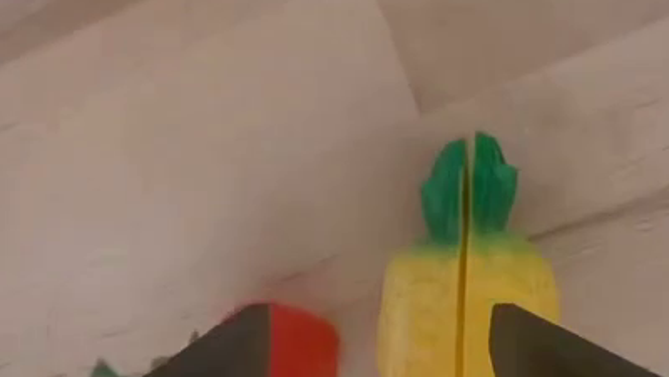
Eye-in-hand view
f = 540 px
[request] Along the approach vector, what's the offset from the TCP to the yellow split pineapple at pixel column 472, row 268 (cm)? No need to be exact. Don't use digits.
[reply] Three centimetres.
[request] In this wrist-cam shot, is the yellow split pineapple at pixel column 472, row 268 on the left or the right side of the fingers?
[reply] Right.
